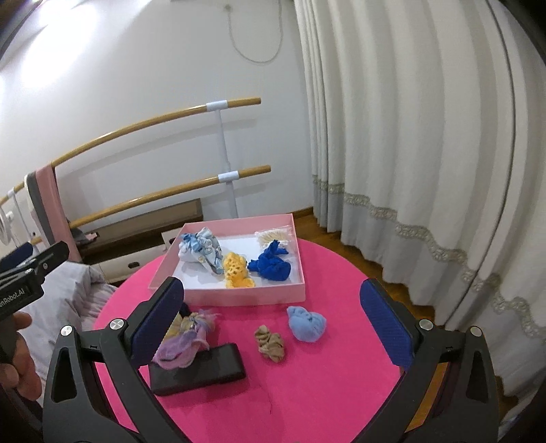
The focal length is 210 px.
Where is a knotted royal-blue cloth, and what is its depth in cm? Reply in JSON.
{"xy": [270, 266], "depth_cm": 37.7}
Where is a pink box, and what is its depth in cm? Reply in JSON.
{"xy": [234, 234], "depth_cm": 54.8}
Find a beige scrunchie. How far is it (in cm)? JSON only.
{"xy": [270, 343], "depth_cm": 25.0}
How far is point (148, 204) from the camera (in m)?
1.478
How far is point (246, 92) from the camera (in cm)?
138.2
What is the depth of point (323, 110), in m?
1.318
